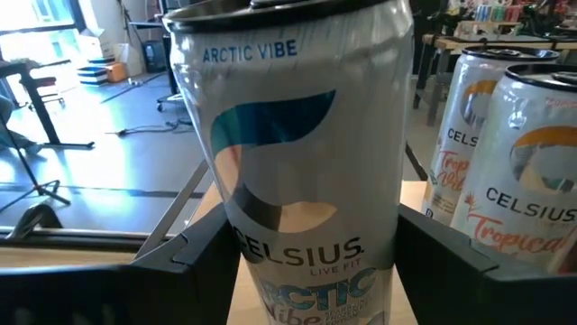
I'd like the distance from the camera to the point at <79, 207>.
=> Somewhere near 1.98 meters.
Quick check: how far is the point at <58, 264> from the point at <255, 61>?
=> It's about 0.53 meters.
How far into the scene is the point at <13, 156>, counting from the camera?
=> Roughly 2.61 meters.
